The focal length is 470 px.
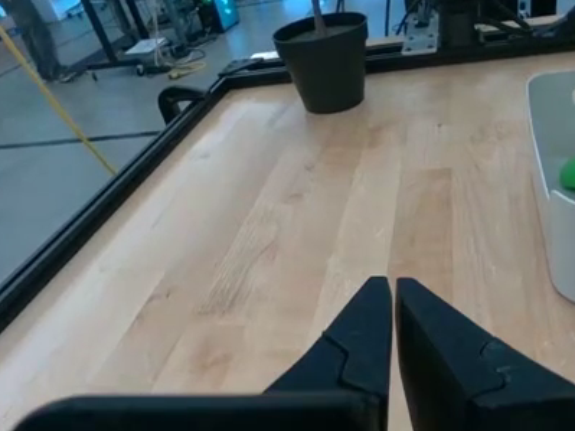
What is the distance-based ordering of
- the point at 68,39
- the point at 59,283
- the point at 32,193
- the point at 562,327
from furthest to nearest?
the point at 68,39, the point at 32,193, the point at 59,283, the point at 562,327

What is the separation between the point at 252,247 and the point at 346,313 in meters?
0.33

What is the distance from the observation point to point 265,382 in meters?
0.29

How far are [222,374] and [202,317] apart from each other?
57mm

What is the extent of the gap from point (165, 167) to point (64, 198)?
7.525 feet

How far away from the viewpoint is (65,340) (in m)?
0.38

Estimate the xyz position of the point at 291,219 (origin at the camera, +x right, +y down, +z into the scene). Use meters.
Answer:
(0.005, 0.004, 0.427)

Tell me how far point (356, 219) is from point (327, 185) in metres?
0.07

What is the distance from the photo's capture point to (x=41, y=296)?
0.43 metres

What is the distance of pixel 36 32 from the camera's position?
4307 mm

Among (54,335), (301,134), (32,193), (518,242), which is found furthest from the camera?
(32,193)

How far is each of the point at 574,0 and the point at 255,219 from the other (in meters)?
0.85

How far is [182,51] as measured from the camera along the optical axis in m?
4.33

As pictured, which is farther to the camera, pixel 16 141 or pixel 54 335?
pixel 16 141

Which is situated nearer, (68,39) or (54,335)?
(54,335)

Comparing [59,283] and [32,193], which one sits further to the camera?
[32,193]

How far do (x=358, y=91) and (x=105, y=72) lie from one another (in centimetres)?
459.6

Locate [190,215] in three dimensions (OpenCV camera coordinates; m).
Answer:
(-0.093, 0.000, 0.479)

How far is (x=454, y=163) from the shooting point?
435 millimetres

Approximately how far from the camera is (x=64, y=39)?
510.3cm

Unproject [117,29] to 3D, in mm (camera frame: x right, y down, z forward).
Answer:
(-1620, -1798, 4775)

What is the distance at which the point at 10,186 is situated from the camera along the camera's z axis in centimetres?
294.3

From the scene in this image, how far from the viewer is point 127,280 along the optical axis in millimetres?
417
